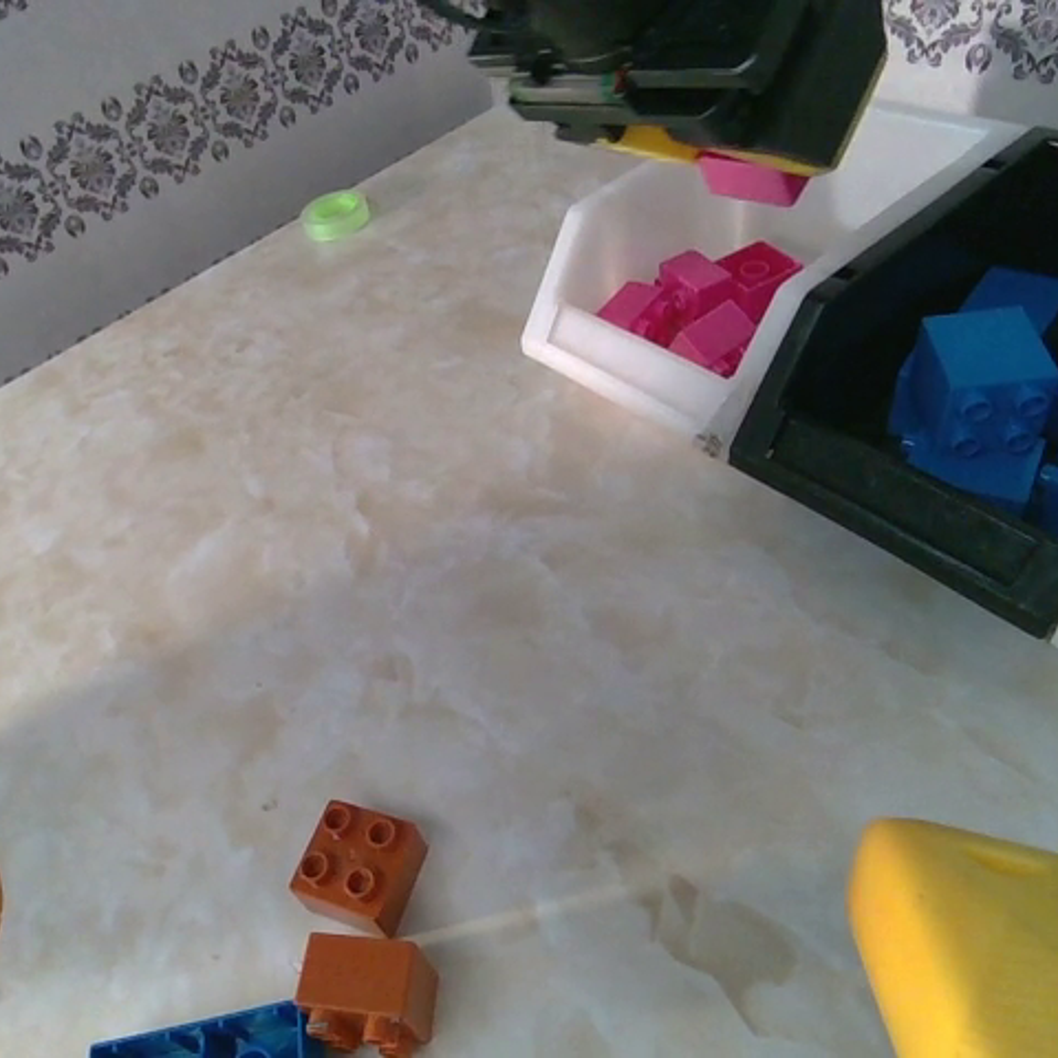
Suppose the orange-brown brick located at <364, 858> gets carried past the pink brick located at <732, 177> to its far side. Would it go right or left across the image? Right.
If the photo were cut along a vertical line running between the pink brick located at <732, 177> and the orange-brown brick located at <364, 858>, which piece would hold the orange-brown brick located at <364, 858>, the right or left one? Left.
